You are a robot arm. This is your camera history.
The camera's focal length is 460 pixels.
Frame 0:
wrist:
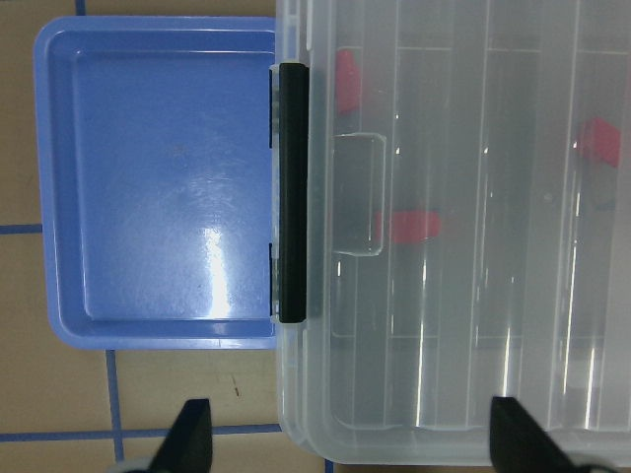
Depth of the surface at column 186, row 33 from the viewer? It's 45.0 cm away.
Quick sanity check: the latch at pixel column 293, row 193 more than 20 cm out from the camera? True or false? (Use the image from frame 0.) true
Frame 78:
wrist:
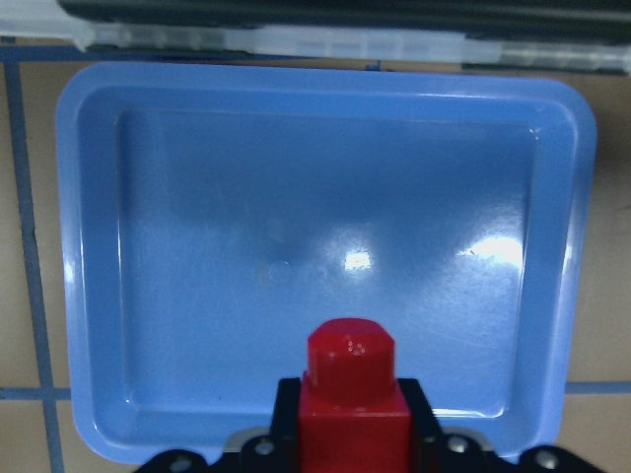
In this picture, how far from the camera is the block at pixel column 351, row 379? About 12.7 cm from the camera.
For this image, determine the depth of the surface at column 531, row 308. The surface at column 531, row 308 sits about 32.2 cm away.
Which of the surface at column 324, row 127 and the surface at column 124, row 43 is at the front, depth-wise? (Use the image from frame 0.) Closer: the surface at column 324, row 127
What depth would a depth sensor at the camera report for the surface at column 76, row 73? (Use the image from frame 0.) The surface at column 76, row 73 sits about 47.1 cm away.
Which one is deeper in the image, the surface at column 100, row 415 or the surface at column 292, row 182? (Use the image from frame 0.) The surface at column 100, row 415 is the more distant one.
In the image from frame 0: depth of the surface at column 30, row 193 The camera is 48.4 cm from the surface at column 30, row 193.
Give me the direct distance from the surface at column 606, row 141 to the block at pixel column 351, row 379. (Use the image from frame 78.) approx 28.2 cm
